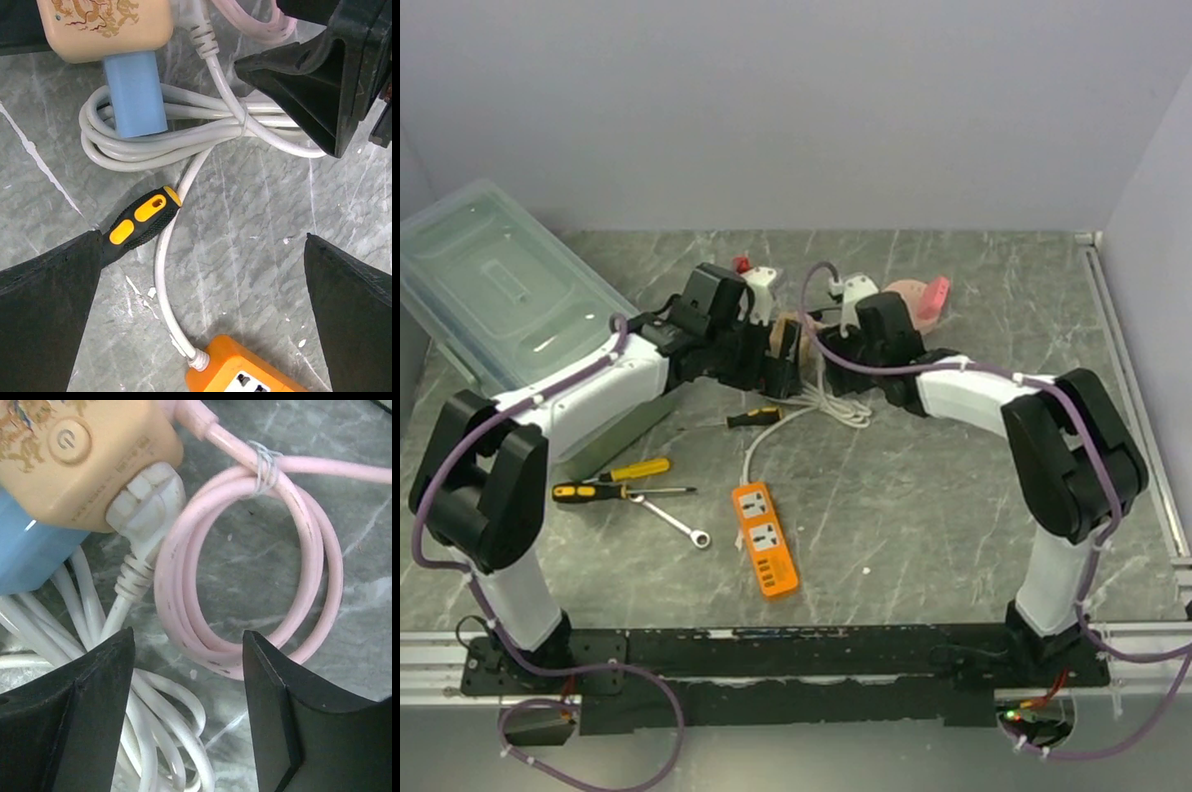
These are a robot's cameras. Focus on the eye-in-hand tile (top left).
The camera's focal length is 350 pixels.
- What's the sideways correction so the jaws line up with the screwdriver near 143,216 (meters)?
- left 0.040 m
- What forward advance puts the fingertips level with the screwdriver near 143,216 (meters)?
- roughly 0.050 m
